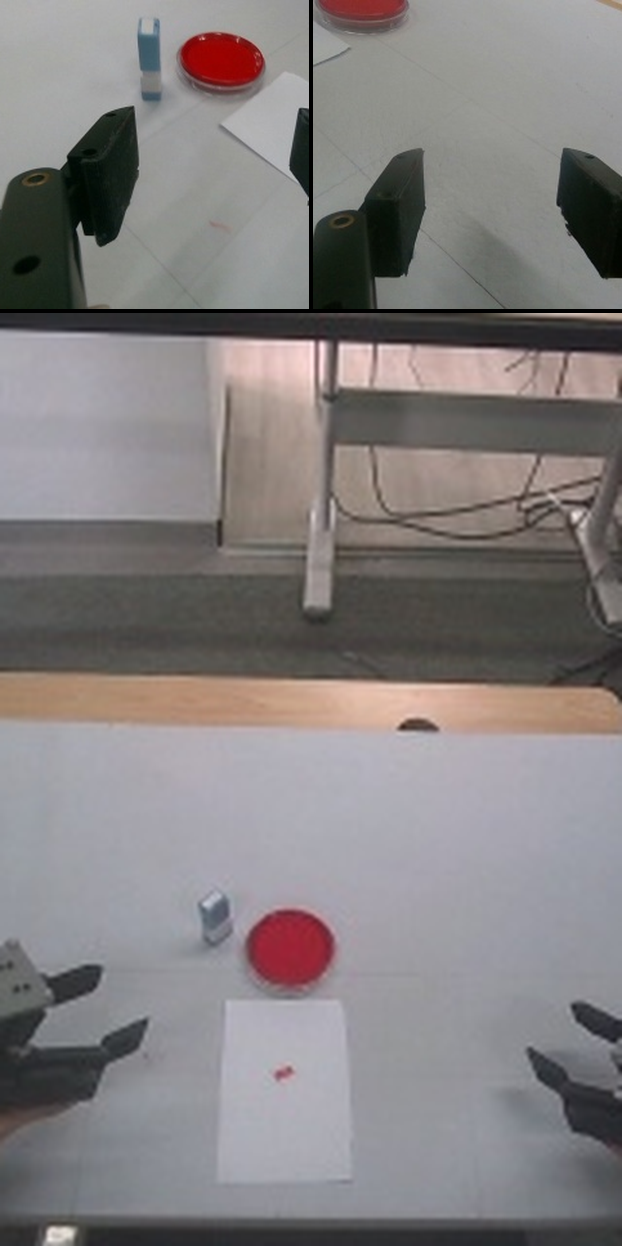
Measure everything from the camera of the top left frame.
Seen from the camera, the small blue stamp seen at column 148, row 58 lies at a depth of 20 cm.
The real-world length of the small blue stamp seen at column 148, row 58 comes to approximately 6 cm.
